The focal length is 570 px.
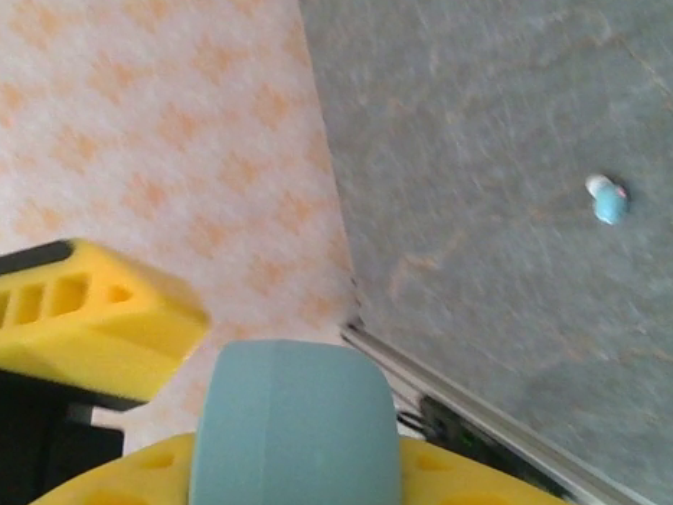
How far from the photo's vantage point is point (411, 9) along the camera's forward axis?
17.66 inches

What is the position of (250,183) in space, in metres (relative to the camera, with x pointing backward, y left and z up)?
(-0.737, 0.114, 0.090)

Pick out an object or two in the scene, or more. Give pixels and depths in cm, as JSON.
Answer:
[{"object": "case", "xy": [293, 458], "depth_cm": 6.9}]

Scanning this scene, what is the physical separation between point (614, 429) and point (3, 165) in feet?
2.116

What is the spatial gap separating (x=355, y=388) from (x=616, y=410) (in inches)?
14.07

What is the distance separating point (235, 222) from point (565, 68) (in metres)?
0.490

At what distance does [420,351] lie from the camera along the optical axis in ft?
2.012

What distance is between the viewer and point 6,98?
605 mm

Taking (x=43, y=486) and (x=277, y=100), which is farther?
(x=277, y=100)

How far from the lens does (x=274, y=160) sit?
2.448ft

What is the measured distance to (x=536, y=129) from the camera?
0.367 metres

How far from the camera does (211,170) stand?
2.341 feet

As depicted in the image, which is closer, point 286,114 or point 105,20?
point 105,20

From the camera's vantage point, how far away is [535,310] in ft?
1.381

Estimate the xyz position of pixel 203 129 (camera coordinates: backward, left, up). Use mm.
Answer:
(-701, 168, 156)

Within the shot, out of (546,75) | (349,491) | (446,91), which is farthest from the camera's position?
(446,91)

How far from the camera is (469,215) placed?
46.1 cm

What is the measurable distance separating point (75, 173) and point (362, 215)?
342mm
